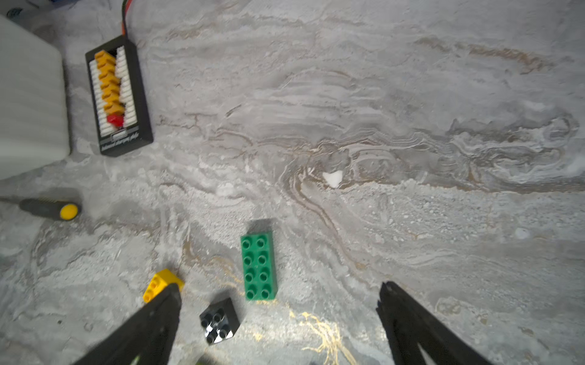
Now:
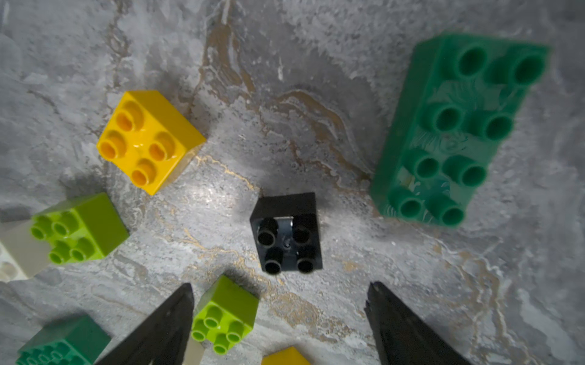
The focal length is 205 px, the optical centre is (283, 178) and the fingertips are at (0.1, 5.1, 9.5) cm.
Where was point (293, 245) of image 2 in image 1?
[217, 325]
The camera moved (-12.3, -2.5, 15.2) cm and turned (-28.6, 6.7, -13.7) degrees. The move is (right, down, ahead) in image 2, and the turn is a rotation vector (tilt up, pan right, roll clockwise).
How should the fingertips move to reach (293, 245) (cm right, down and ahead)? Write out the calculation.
Same point in image 1: (217, 325)
Lens distortion: small
Without the rotation = (217, 325) rotated by (28.6, -6.7, 13.7) degrees = (185, 189)
Shift in x = 185 - 293 = -108 px
Pixels from centre = 185 - 283 = -98 px
Depth = (focal length × move right - pixels from centre × move ahead) / shift = (205 × (-12.3) - (-98) × 15.2) / (-108) = (-2521.5 - (-1489.6)) / (-108) = -1031.9 / (-108) = 9.6 cm
Right of the camera ≈ 0.5 cm
Down from the camera ≈ 2.9 cm
Offset = (right, down, depth) - fingertips = (0.5, 2.9, 9.6) - (0.1, 5.1, 9.5) = (0.4, -2.2, 0.1) cm
Would the fingertips close on that exact spot? no
